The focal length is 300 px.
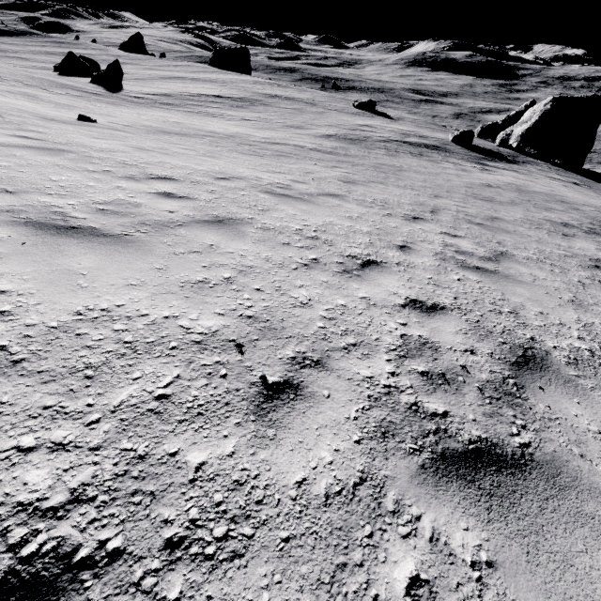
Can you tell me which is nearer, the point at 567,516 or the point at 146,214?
the point at 567,516

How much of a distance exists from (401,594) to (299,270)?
9.47 ft

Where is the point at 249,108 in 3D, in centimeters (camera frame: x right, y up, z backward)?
(-461, 1729, -2706)

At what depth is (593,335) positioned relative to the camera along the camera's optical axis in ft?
13.3

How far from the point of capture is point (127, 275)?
266 cm

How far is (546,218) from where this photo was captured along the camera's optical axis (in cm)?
1111

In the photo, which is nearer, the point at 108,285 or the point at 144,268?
the point at 108,285

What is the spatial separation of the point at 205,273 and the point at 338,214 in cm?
390

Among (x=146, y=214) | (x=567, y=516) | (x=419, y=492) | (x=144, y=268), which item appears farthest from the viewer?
(x=146, y=214)

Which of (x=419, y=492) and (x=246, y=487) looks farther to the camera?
(x=419, y=492)

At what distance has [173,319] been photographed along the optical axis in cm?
231

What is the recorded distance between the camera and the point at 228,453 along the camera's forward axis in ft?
5.04

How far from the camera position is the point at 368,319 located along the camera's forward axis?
10.1 feet

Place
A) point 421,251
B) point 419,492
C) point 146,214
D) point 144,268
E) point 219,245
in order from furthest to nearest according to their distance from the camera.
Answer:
point 421,251
point 146,214
point 219,245
point 144,268
point 419,492

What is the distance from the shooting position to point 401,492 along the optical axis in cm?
160

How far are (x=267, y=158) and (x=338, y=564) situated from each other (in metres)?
11.8

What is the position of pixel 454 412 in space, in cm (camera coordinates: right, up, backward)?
(115, -84, -224)

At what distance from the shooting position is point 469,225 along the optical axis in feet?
26.8

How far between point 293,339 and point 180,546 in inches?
59.7

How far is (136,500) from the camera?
49.9 inches

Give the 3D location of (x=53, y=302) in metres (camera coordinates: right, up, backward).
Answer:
(-1.75, -0.02, -2.13)

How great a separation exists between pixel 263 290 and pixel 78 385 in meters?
1.74

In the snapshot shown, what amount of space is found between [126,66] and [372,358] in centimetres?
8857
